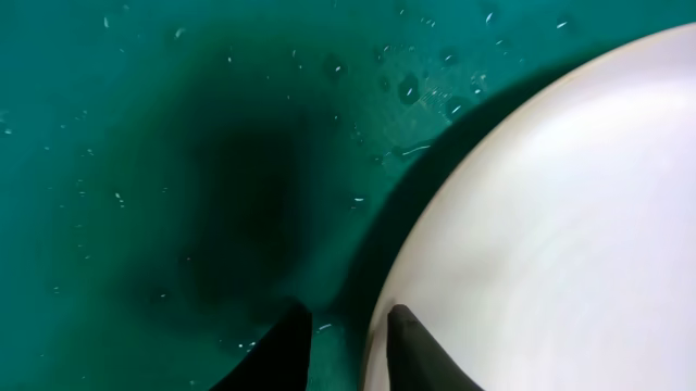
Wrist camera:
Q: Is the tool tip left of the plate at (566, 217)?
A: yes
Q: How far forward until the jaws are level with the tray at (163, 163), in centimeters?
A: approximately 1.8 cm
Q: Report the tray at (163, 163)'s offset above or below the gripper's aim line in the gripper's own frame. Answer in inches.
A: up: 1.5 in
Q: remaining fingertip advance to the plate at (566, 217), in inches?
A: approximately 1.0 in
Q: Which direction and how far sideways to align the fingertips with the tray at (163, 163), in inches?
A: left: 1.9 in
